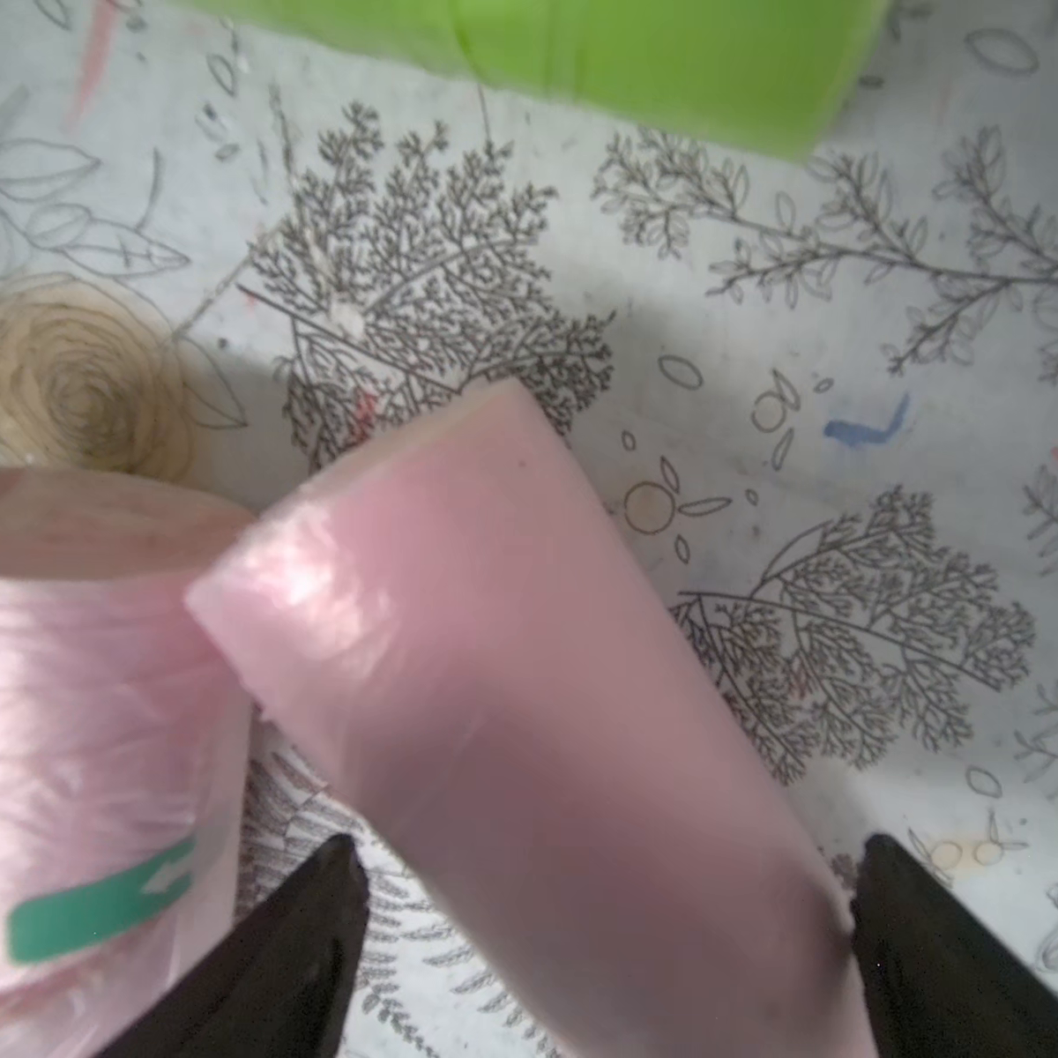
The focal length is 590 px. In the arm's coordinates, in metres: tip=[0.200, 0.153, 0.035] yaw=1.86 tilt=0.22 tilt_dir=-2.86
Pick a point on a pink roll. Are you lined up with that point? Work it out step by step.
Pink roll: at (20, 703)
Where the gripper would land: (612, 765)
Gap right in the image ≈ -0.071 m
Gap up in the image ≈ 0.036 m
Image right, in the arm's axes = (cos(yaw), sin(yaw)) = (cos(1.86), sin(1.86)) = (-0.285, 0.958)
Image up, in the arm's axes = (-sin(yaw), cos(yaw)) = (-0.958, -0.285)
Move = gap right × image right + gap up × image up = -0.071 × (-0.285, 0.958) + 0.036 × (-0.958, -0.285) = (-0.014, -0.078) m
New position = tip + move = (0.200, 0.153) + (-0.014, -0.078) = (0.186, 0.075) m
Length of the move = √((-0.014)² + (-0.078)²) = 0.079 m
Lined up (within 0.02 m)? 0.079 ≥ 0.02, so no
